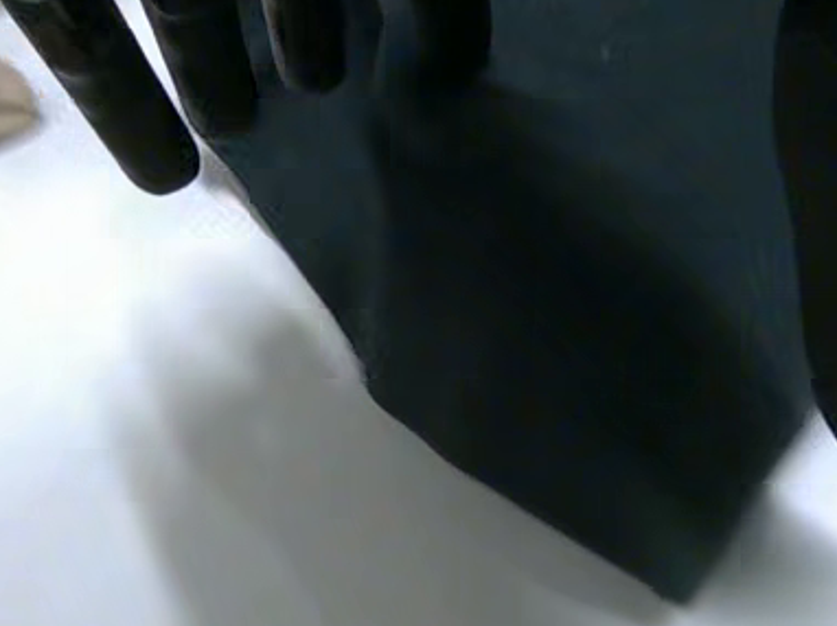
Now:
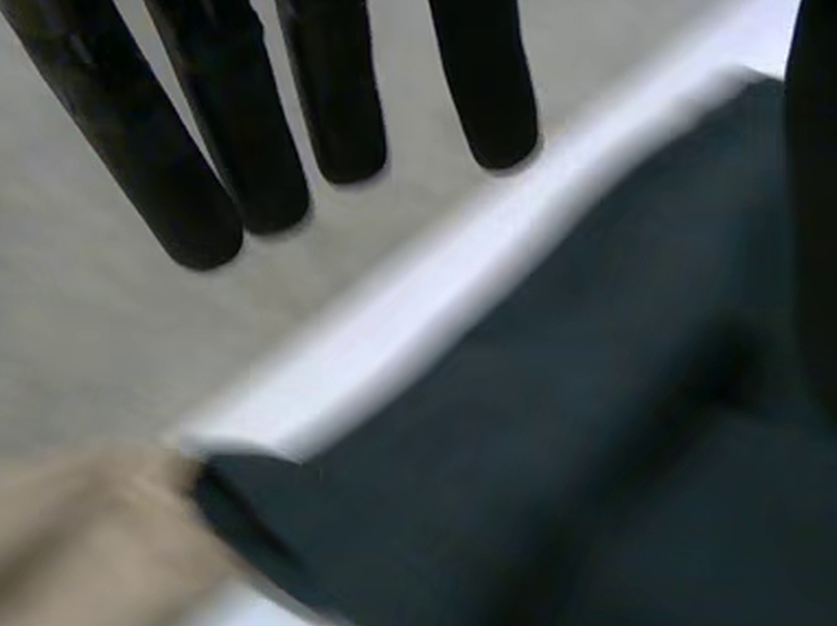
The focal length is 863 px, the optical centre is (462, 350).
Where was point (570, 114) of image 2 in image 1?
out of view
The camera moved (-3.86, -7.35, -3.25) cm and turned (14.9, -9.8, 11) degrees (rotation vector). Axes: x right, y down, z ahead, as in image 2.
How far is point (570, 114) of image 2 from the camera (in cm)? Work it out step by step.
Match in image 1: out of view, so can't triangulate
Estimated depth ≈ 83.7 cm
